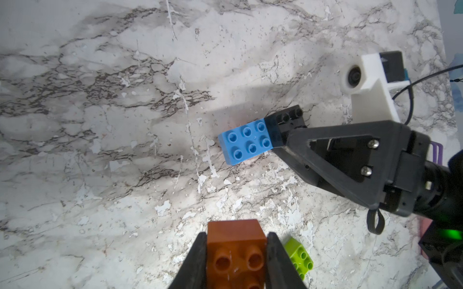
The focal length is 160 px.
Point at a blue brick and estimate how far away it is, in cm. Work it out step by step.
Position in the image: (245, 141)
Opposite edges: (222, 150), (268, 134)
Size in pixels = sqrt((268 - 222)^2 + (150 - 134)^2) = 49 px
Physical size: about 5.1 cm
Distance = focal length * physical size / size in pixels = 160 * 5.1 / 49 = 16.7 cm
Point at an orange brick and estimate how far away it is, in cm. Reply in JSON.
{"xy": [237, 239], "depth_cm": 8.4}
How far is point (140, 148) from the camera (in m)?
0.167
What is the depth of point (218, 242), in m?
0.082
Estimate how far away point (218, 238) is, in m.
0.084
